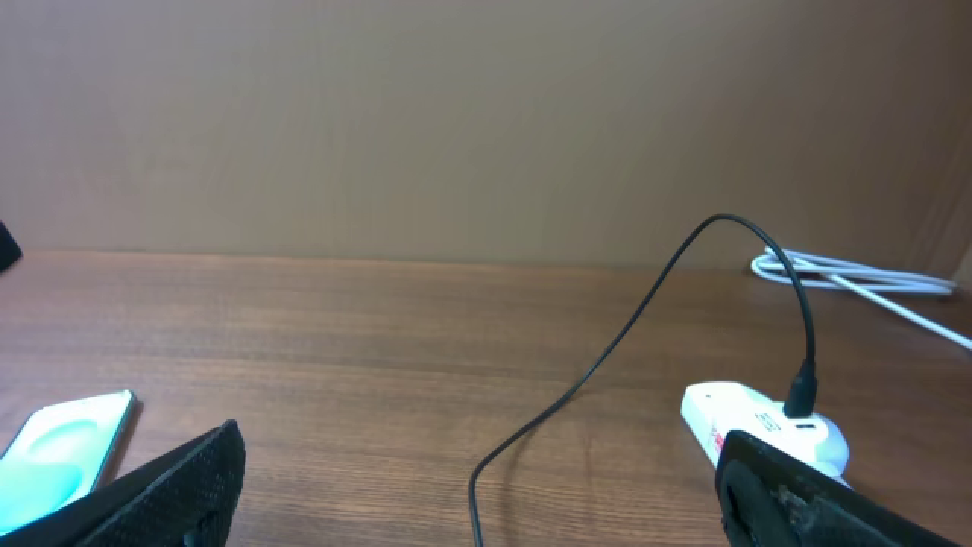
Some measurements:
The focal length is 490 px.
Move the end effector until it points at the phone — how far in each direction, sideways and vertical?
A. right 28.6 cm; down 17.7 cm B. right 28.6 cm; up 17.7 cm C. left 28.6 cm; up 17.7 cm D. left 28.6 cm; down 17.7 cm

D.

